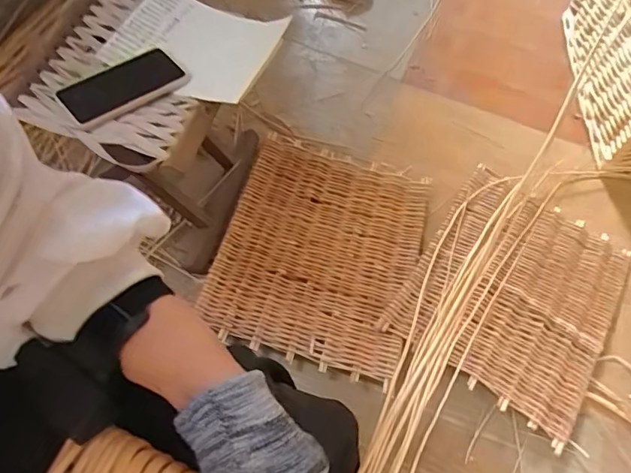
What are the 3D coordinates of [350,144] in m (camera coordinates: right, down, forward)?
(0.070, -0.185, 1.004)

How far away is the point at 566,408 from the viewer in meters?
0.786

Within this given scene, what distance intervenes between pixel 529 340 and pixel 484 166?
36.1cm

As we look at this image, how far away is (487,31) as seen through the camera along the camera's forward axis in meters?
1.215

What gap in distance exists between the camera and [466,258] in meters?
0.868

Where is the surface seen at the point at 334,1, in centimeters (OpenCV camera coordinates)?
(4.5, -55.5, 117.4)

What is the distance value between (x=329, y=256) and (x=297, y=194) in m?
0.138

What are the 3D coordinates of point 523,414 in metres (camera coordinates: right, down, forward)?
(0.325, 0.277, 0.776)

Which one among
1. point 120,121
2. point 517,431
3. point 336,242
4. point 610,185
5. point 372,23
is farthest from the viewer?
point 372,23

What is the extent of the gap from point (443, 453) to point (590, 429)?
0.248 m

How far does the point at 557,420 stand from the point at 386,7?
0.966 meters

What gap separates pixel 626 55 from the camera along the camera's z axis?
3.328 ft

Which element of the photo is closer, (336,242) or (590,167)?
(336,242)

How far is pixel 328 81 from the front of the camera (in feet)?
3.617

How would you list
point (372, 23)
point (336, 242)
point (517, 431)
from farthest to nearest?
1. point (372, 23)
2. point (336, 242)
3. point (517, 431)

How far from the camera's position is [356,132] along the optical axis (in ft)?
3.367

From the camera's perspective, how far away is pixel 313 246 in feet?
2.937

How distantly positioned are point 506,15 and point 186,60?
91.6cm

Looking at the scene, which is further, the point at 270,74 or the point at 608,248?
the point at 270,74

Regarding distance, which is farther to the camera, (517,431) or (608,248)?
(608,248)

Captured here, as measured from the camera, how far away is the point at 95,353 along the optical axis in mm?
310

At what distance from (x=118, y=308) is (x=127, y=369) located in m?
0.041

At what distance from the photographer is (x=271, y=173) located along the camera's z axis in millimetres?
944
